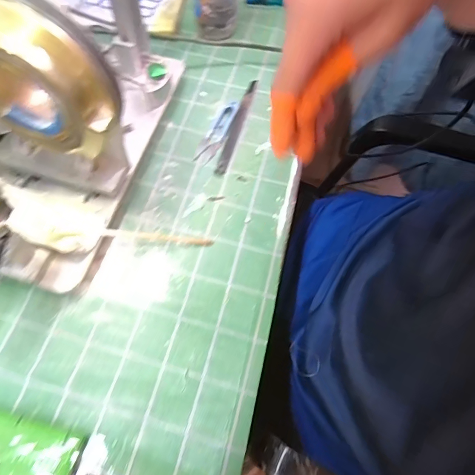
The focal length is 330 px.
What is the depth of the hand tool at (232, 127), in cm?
43.3
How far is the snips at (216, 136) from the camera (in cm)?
42.6
